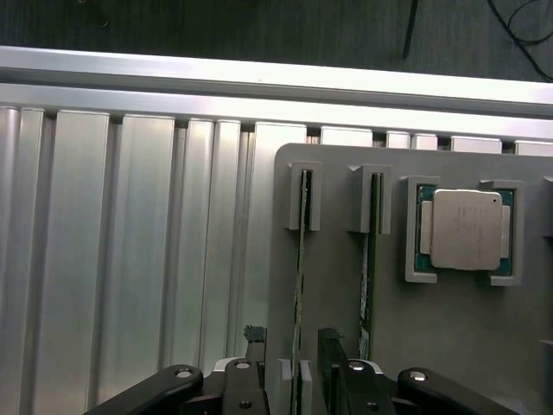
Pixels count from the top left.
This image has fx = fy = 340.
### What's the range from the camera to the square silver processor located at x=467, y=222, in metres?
About 0.182 m.

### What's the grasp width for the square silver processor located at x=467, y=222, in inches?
About 1.5 in.

